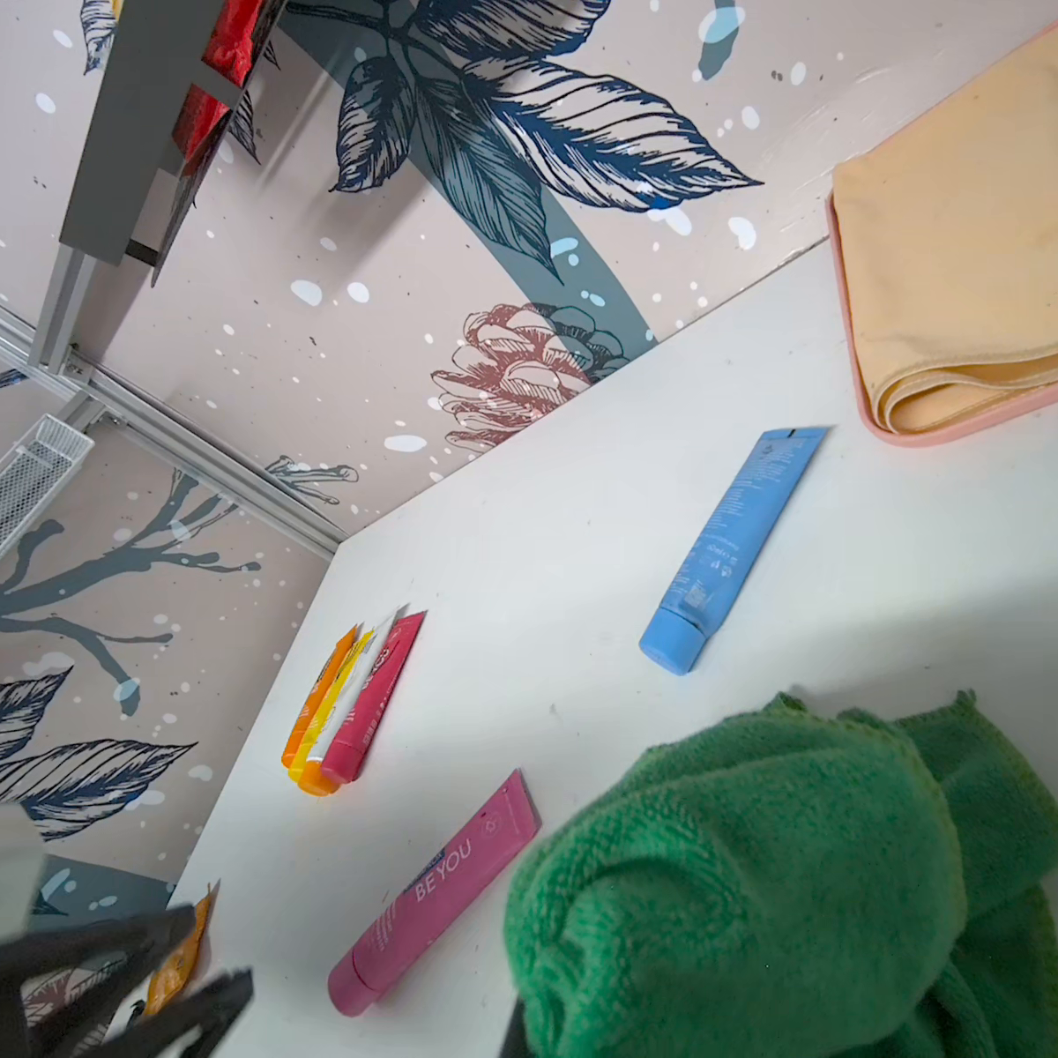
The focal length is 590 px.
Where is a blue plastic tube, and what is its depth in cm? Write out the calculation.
Location: (724, 549)
Endpoints: (659, 666), (801, 428)
Apparent span = sqrt((801 - 659)**2 + (666 - 428)**2) = 277 px
Actual span ~ 15.0 cm
Depth = focal length * actual span / apparent span = 590 * 15.0 / 277 = 31.9 cm
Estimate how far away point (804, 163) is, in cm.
44.4
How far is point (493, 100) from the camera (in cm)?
47.0
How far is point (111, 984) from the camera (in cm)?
25.1
